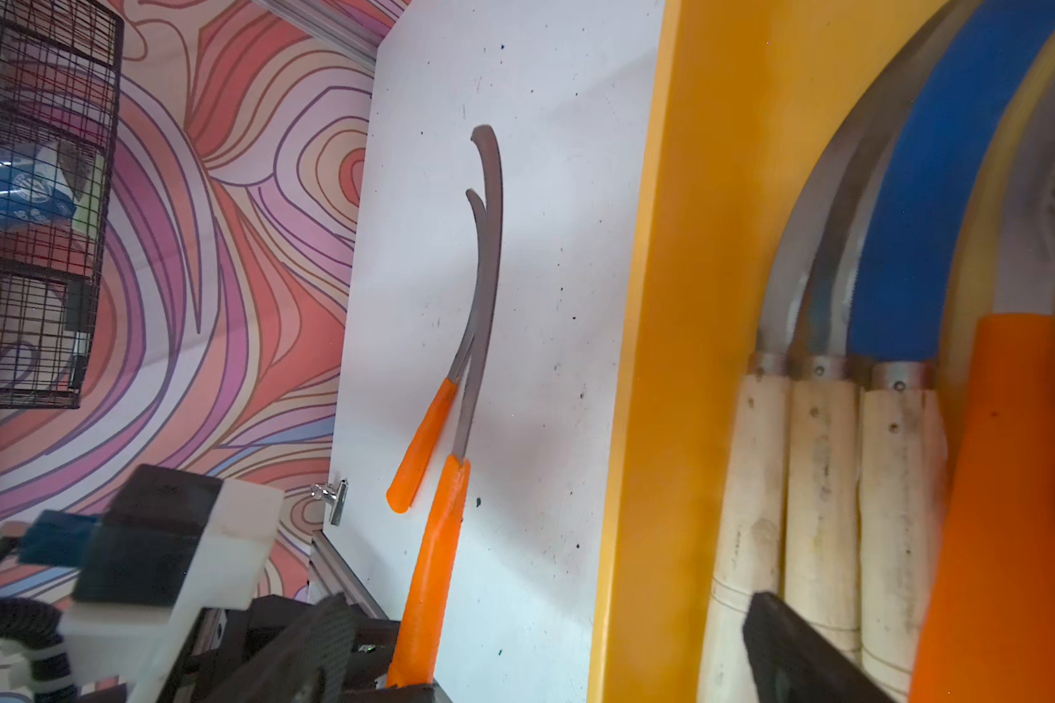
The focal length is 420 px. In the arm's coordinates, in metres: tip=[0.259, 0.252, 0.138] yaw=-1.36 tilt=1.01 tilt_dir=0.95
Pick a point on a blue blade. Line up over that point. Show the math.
Blue blade: pixel (976, 77)
Where the gripper would land: (746, 561)
Gap right in the image ≈ 0.083 m
Gap up in the image ≈ 0.151 m
Image right, in the arm's axes = (cos(yaw), sin(yaw)) = (cos(-1.36), sin(-1.36)) = (0.209, -0.978)
Image up, in the arm's axes = (-sin(yaw), cos(yaw)) = (0.978, 0.209)
Move = gap right × image right + gap up × image up = 0.083 × (0.209, -0.978) + 0.151 × (0.978, 0.209) = (0.165, -0.050) m
New position = tip + move = (0.259, 0.252) + (0.165, -0.050) = (0.424, 0.202) m
Length of the move = √(0.165² + (-0.050)²) = 0.172 m
Lined up before the move (within 0.02 m)? 0.172 ≥ 0.02, so no
